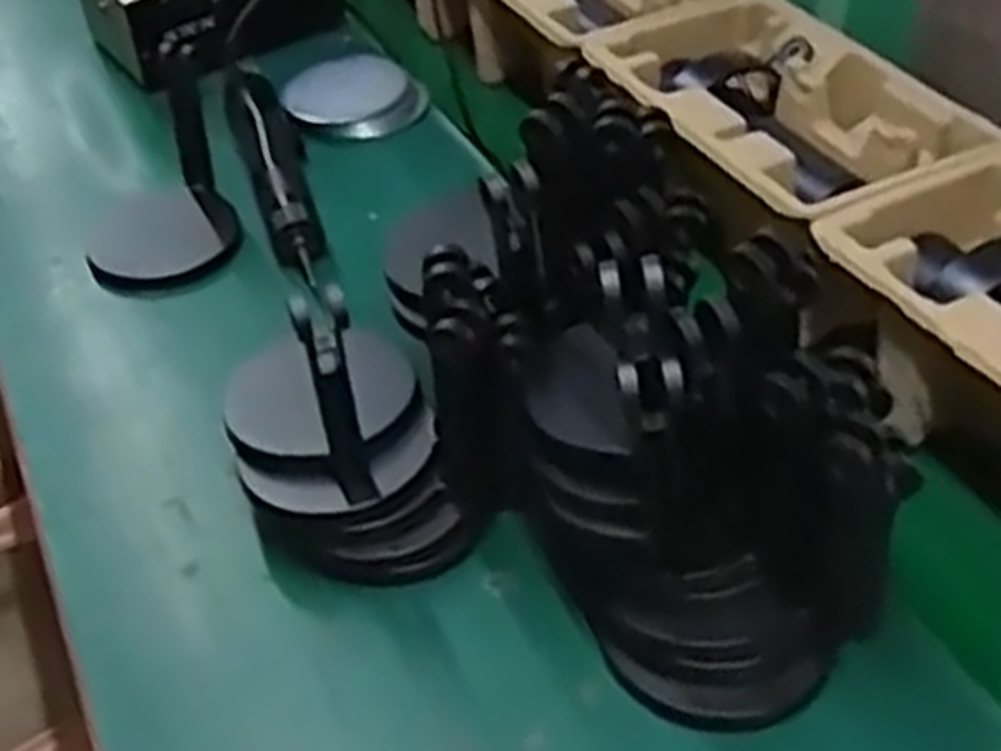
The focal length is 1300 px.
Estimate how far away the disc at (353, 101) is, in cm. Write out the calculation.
Opposite edges: (291, 115), (421, 84)
True size ~ 10.2 cm
Size in pixels = sqrt((421 - 291)**2 + (115 - 84)**2) = 134 px
Distance = focal length * true size / size in pixels = 1300 * 10.2 / 134 = 99.0 cm
